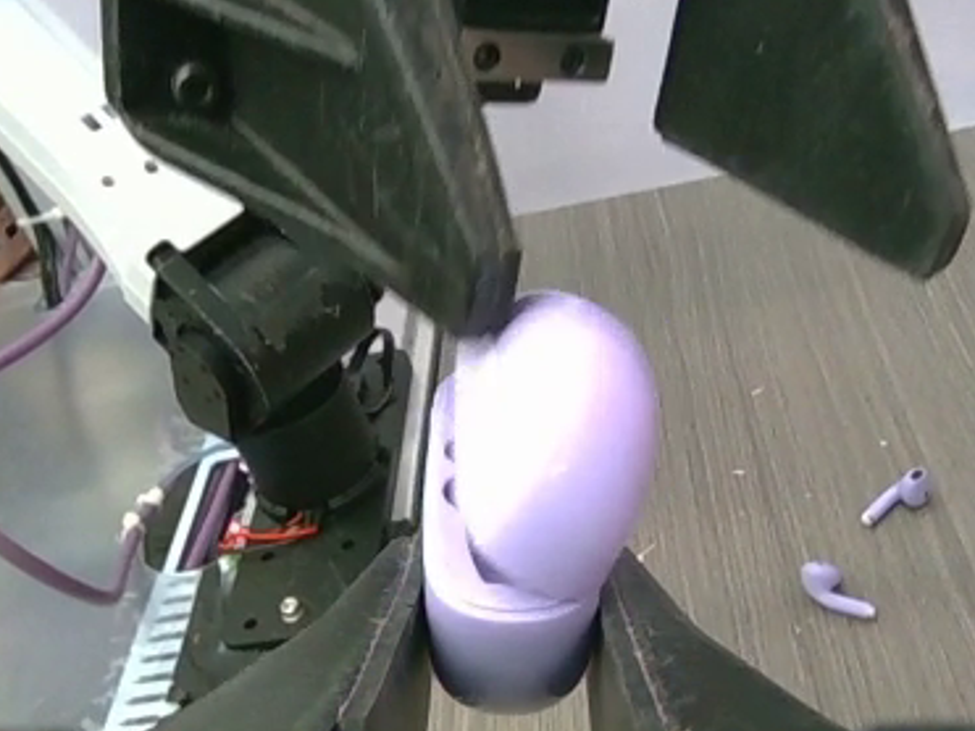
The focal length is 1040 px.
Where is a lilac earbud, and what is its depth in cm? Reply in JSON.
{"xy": [910, 493], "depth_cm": 42.5}
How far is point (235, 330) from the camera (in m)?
0.40
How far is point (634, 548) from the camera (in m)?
0.45
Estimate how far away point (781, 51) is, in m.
0.17
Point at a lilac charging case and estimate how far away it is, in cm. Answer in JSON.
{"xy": [553, 469], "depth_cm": 10.7}
